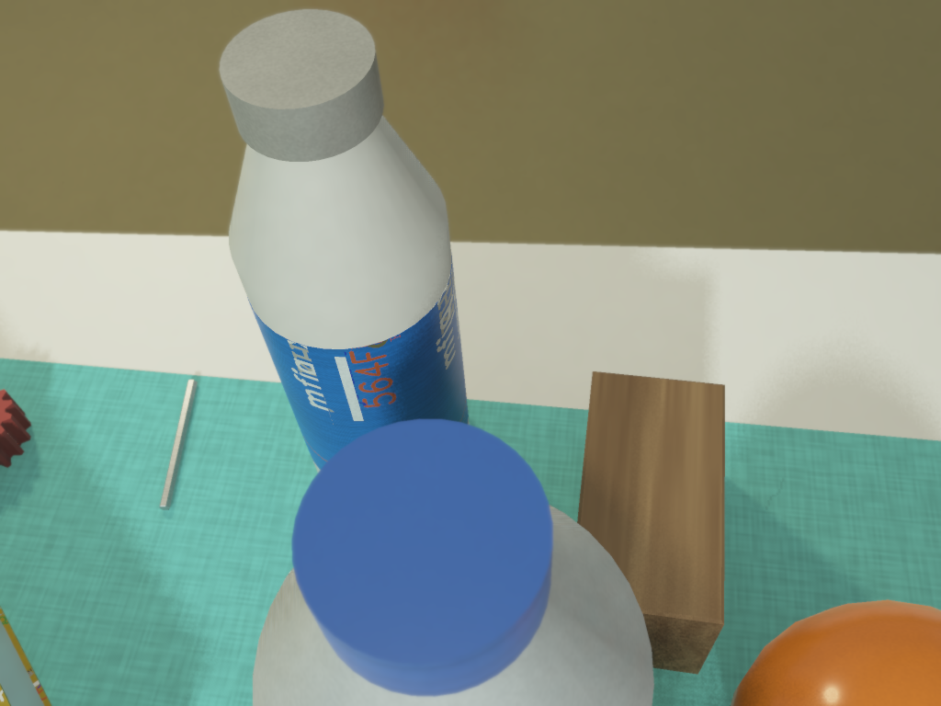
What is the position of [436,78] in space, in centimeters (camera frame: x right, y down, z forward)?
(-5.6, -44.6, 150.5)

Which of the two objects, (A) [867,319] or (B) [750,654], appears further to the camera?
(A) [867,319]

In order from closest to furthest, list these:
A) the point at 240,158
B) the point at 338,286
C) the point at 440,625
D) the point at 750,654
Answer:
1. the point at 440,625
2. the point at 338,286
3. the point at 750,654
4. the point at 240,158

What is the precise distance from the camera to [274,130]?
0.569ft

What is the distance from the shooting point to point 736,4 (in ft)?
5.17

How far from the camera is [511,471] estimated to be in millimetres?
110

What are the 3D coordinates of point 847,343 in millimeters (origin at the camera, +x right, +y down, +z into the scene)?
(128, -3, 315)

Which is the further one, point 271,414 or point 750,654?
point 271,414

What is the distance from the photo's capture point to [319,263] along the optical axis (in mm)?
194

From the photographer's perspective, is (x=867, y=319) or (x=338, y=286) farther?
(x=867, y=319)

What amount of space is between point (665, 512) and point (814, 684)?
0.06 m

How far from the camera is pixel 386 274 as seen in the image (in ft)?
0.66

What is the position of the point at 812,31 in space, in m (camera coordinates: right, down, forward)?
(0.564, -0.529, 1.524)

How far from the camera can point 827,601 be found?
0.27 m

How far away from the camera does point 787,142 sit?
1.38m

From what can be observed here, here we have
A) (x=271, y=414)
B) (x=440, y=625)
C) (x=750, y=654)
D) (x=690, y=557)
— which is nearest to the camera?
(x=440, y=625)

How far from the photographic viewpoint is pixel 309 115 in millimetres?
170

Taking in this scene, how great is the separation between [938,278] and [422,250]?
0.22m

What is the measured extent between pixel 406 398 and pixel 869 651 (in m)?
0.12

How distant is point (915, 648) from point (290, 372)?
15.3cm

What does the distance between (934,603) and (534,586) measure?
0.21m

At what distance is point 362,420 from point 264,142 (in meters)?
0.09

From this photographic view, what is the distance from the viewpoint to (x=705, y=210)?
1.31m
